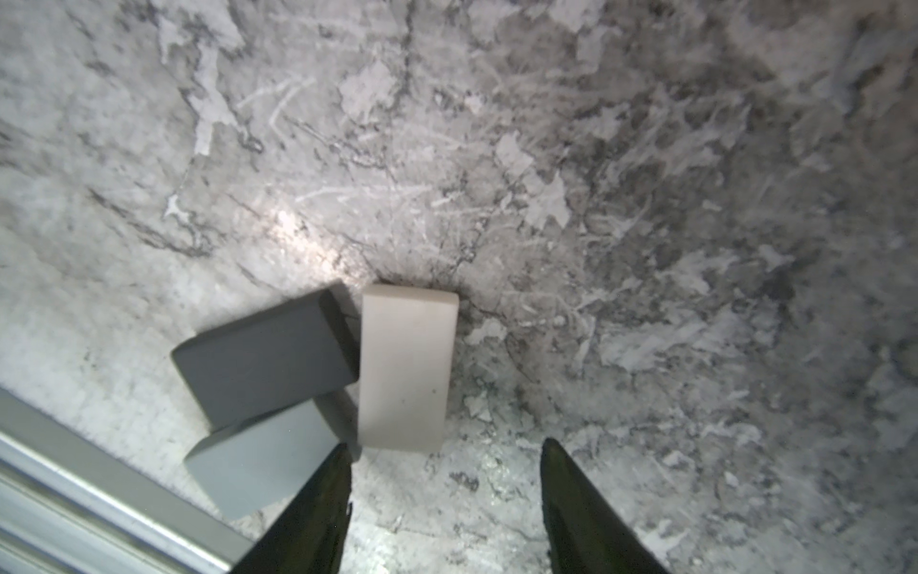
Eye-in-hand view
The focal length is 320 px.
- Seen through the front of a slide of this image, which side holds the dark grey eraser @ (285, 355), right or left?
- Left
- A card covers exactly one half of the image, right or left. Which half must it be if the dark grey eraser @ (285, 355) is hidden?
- Left
